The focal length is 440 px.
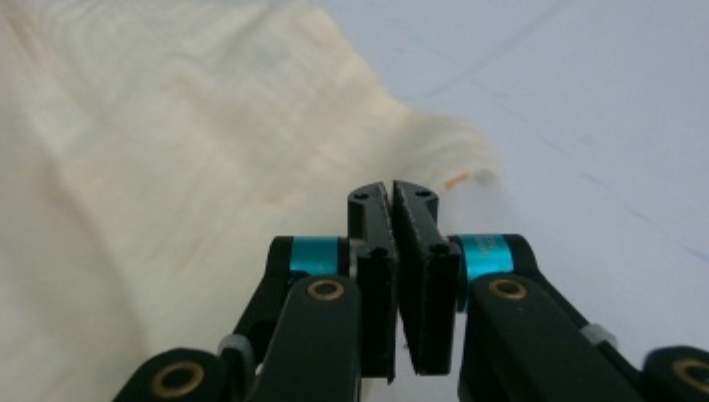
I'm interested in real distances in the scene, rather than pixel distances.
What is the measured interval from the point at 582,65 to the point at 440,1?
0.236ft

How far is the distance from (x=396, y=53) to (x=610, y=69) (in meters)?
0.094

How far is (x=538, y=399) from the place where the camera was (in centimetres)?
5.1

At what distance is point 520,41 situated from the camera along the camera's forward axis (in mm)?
201

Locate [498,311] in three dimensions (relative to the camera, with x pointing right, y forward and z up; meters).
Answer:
(0.022, 0.066, -0.017)

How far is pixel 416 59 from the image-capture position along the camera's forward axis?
0.196m

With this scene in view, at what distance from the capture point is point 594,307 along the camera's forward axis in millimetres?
148

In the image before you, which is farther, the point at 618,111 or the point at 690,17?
the point at 690,17

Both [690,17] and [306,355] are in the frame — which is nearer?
[306,355]

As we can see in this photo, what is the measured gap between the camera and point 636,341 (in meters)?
0.143

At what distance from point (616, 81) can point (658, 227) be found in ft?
0.225

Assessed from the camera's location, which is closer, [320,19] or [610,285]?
[610,285]

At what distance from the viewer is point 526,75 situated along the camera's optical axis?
0.192 meters

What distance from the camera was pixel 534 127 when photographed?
7.09 inches

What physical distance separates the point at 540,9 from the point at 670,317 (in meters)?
0.146

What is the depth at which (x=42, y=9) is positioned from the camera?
8.44 inches

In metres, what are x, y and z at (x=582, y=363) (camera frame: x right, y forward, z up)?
(0.029, 0.055, -0.020)

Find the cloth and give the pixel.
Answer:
(120,165)
